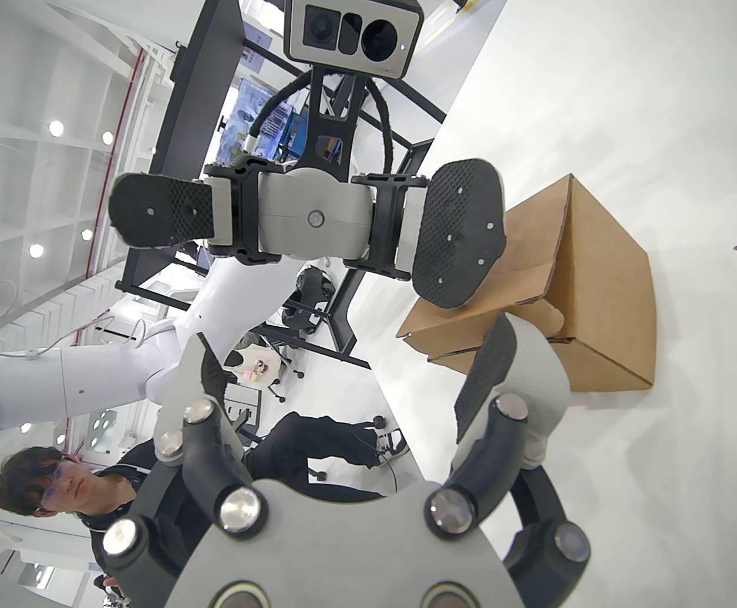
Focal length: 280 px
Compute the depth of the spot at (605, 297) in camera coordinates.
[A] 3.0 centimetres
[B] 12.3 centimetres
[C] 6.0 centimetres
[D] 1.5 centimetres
B
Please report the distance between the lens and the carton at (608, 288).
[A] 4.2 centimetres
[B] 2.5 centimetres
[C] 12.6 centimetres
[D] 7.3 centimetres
C
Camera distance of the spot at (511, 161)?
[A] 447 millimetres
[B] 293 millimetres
B
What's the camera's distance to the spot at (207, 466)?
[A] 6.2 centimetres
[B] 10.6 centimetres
A
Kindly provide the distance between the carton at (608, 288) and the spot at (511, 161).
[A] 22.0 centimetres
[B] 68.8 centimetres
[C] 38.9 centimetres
A
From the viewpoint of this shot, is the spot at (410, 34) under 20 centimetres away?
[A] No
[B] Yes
B
